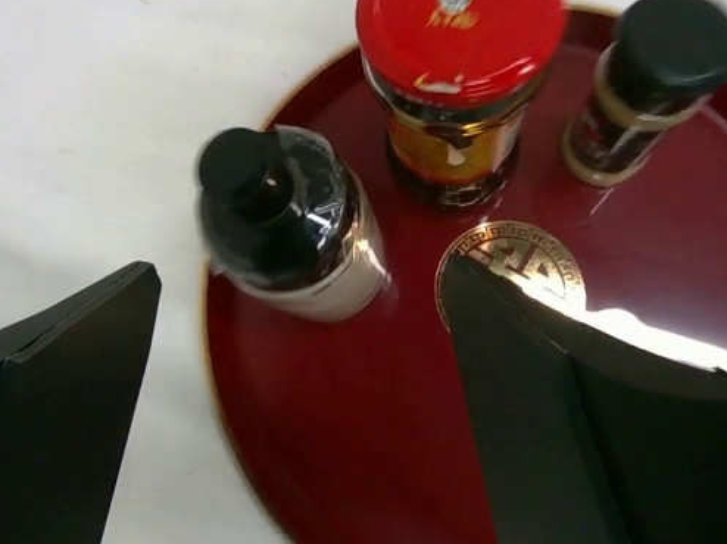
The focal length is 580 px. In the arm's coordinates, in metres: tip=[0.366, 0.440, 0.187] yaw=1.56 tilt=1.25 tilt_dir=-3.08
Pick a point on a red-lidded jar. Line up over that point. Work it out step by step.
Red-lidded jar: pixel (462, 3)
Spot straight below the gripper: (372, 343)
Gap right in the image: about 0.050 m
Gap up in the image: about 0.087 m
Image right, in the arm's axes = (cos(yaw), sin(yaw)) = (cos(1.56), sin(1.56)) = (0.011, 1.000)
Image up, in the arm's axes = (-sin(yaw), cos(yaw)) = (-1.000, 0.011)
Move = gap right * image right + gap up * image up = 0.050 * (0.011, 1.000) + 0.087 * (-1.000, 0.011) = (-0.086, 0.051) m
Goal = tip + move = (0.366, 0.440) + (-0.086, 0.051) = (0.280, 0.491) m
Length of the move = sqrt((-0.086)^2 + 0.051^2) = 0.100 m
Already lined up (within 0.02 m)? 0.100 >= 0.02, so no
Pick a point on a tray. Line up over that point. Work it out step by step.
Tray: pixel (330, 428)
Spot straight below the gripper: (372, 343)
Gap right in the image: about -0.022 m
Gap up in the image: about -0.039 m
Image right, in the arm's axes = (cos(yaw), sin(yaw)) = (cos(1.56), sin(1.56)) = (0.011, 1.000)
Image up, in the arm's axes = (-sin(yaw), cos(yaw)) = (-1.000, 0.011)
Move = gap right * image right + gap up * image up = -0.022 * (0.011, 1.000) + (-0.039) * (-1.000, 0.011) = (0.039, -0.022) m
Goal = tip + move = (0.366, 0.440) + (0.039, -0.022) = (0.405, 0.418) m
Length of the move = sqrt(0.039^2 + (-0.022)^2) = 0.045 m
Already lined up (within 0.02 m)? 0.045 >= 0.02, so no
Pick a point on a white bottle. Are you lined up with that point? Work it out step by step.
White bottle: pixel (289, 224)
Spot straight below the gripper: (372, 343)
Gap right in the image: about -0.011 m
Gap up in the image: about 0.026 m
Image right, in the arm's axes = (cos(yaw), sin(yaw)) = (cos(1.56), sin(1.56)) = (0.011, 1.000)
Image up, in the arm's axes = (-sin(yaw), cos(yaw)) = (-1.000, 0.011)
Move = gap right * image right + gap up * image up = -0.011 * (0.011, 1.000) + 0.026 * (-1.000, 0.011) = (-0.026, -0.011) m
Goal = tip + move = (0.366, 0.440) + (-0.026, -0.011) = (0.340, 0.429) m
Length of the move = sqrt((-0.026)^2 + (-0.011)^2) = 0.028 m
Lined up (within 0.02 m)? 0.028 >= 0.02, so no
